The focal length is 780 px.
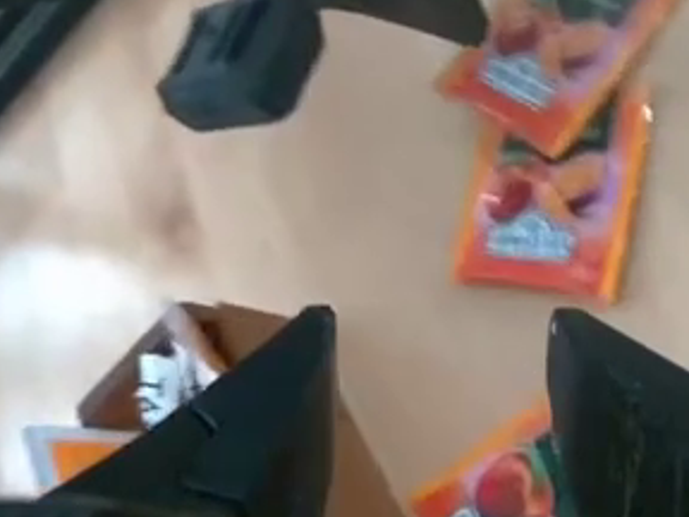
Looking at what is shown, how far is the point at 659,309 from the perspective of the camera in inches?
9.47

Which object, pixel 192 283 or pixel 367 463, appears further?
pixel 192 283

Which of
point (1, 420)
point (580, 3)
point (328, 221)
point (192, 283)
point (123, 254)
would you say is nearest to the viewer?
point (580, 3)

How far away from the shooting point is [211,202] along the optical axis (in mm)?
390

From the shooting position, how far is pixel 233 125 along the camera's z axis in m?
0.224

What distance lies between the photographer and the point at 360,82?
1.130ft

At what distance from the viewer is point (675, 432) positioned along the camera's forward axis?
0.229ft

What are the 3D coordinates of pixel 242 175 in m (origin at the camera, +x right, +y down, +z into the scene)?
(-0.050, -0.041, 0.380)

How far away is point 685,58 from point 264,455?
23.8cm

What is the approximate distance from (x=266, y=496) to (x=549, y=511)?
20.1 centimetres

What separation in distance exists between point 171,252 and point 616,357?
0.338m

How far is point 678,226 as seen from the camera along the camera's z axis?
0.242 meters

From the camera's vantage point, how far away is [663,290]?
241 mm

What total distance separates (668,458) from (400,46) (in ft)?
0.933

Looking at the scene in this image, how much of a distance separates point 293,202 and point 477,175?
95mm

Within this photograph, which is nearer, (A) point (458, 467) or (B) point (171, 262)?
(A) point (458, 467)

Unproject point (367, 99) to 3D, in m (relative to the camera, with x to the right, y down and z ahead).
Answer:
(0.010, -0.071, 0.340)

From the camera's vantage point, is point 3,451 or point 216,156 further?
point 3,451

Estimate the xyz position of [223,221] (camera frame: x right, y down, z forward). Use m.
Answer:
(-0.059, -0.019, 0.382)

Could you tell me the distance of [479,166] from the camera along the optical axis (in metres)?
0.295

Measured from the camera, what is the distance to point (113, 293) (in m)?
0.425

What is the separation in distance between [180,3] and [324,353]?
0.405 meters

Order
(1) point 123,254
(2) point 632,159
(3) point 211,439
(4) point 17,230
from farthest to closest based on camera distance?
1. (4) point 17,230
2. (1) point 123,254
3. (2) point 632,159
4. (3) point 211,439
